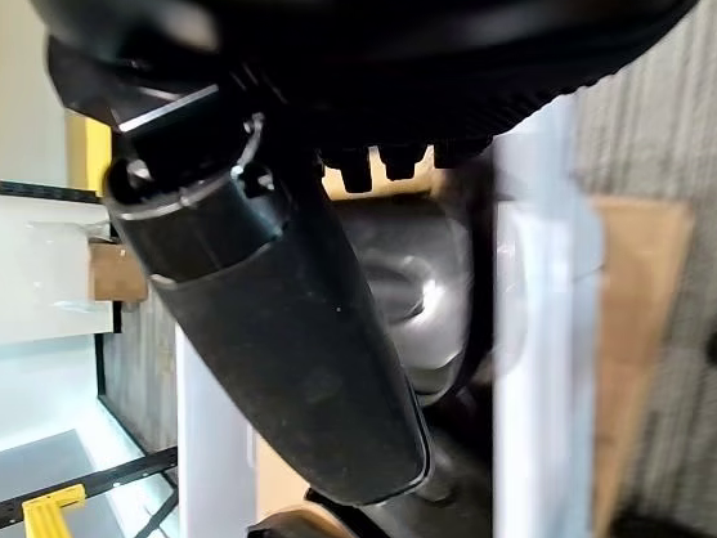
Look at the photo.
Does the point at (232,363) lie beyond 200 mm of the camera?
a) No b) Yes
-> a
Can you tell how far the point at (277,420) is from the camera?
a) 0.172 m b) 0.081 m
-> b
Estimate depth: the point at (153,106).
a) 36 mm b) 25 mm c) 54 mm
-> c
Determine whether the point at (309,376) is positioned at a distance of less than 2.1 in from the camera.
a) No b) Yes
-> a
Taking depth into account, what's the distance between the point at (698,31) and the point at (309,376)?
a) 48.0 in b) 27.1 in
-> b
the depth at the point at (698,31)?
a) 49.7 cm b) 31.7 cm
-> a
